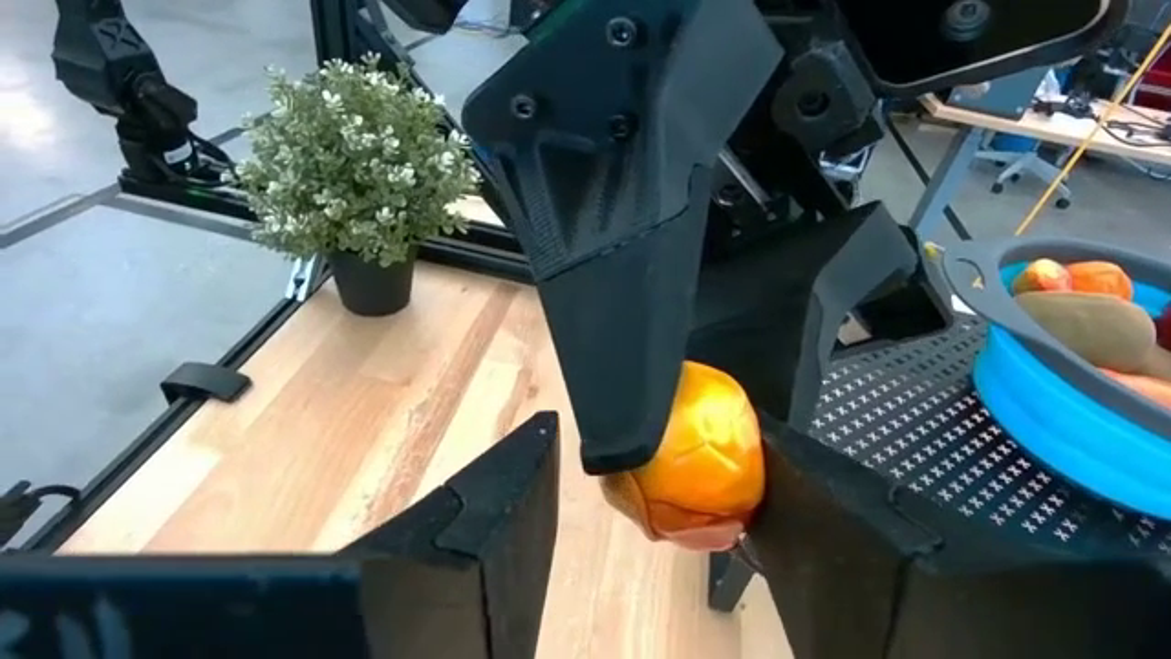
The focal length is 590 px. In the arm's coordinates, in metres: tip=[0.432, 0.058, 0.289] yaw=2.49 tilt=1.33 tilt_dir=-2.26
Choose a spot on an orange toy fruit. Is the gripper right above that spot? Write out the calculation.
Orange toy fruit: pixel (688, 495)
Going straight down, the gripper lands at: (644, 433)
Offset right in the picture: about 0.004 m
Offset up in the picture: about -0.021 m
Picture right, in the arm's axes = (cos(yaw), sin(yaw)) = (cos(2.49), sin(2.49)) = (-0.795, 0.606)
Picture up, in the arm's axes = (-sin(yaw), cos(yaw)) = (-0.606, -0.795)
Move = offset right * picture right + offset up * picture up = 0.004 * (-0.795, 0.606) + (-0.021) * (-0.606, -0.795) = (0.010, 0.019) m
New position = tip + move = (0.432, 0.058) + (0.010, 0.019) = (0.442, 0.077) m
Distance to move = sqrt(0.010^2 + 0.019^2) = 0.021 m
Lined up (within 0.02 m)? 0.021 >= 0.02, so no
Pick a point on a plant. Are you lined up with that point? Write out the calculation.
Plant: pixel (355, 174)
Going straight down, the gripper lands at: (644, 433)
Offset right in the picture: about -0.173 m
Offset up in the picture: about 0.349 m
Picture right, in the arm's axes = (cos(yaw), sin(yaw)) = (cos(2.49), sin(2.49)) = (-0.795, 0.606)
Picture up, in the arm's axes = (-sin(yaw), cos(yaw)) = (-0.606, -0.795)
Move = offset right * picture right + offset up * picture up = -0.173 * (-0.795, 0.606) + 0.349 * (-0.606, -0.795) = (-0.074, -0.382) m
New position = tip + move = (0.432, 0.058) + (-0.074, -0.382) = (0.358, -0.324) m
Distance to move = sqrt((-0.074)^2 + (-0.382)^2) = 0.389 m
Lined up (within 0.02 m)? 0.389 >= 0.02, so no
